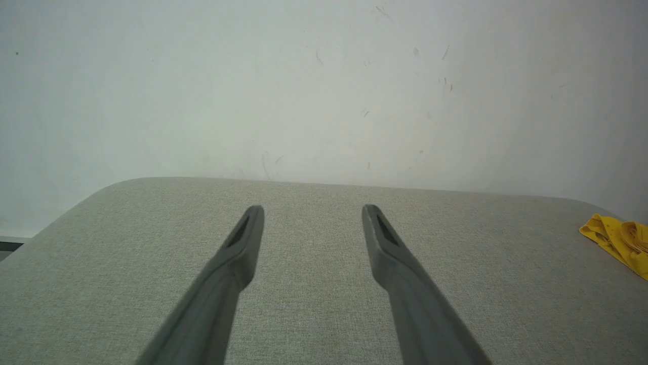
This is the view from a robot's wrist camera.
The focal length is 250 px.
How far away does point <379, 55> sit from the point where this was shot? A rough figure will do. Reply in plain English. About 526 millimeters.
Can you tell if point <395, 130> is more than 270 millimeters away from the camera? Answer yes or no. yes
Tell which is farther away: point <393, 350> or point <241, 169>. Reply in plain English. It would be point <241, 169>.
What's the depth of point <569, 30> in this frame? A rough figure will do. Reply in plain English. The camera is 506 millimeters from point <569, 30>.
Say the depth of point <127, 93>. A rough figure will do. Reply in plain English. Depth: 552 millimeters.
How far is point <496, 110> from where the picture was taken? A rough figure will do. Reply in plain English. Looks like 586 millimeters.
